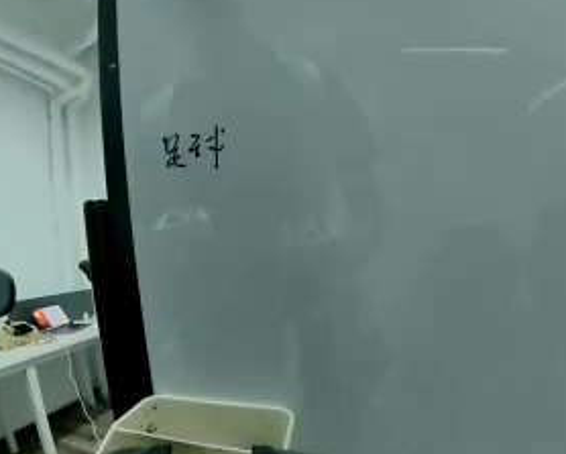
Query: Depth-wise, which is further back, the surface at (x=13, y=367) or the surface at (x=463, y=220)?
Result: the surface at (x=13, y=367)
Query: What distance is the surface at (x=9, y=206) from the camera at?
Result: 171.0 centimeters
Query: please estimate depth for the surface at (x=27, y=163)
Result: 192.2 centimeters
